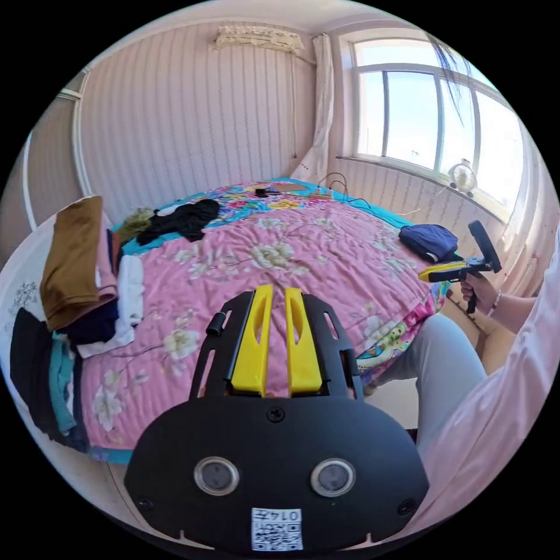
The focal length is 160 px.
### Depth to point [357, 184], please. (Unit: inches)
61.3 in

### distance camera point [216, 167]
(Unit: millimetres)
1407 mm

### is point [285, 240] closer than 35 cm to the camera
No

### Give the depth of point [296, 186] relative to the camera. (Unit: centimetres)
140.9 cm

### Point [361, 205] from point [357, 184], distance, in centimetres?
85.3 cm

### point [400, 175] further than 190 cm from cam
No

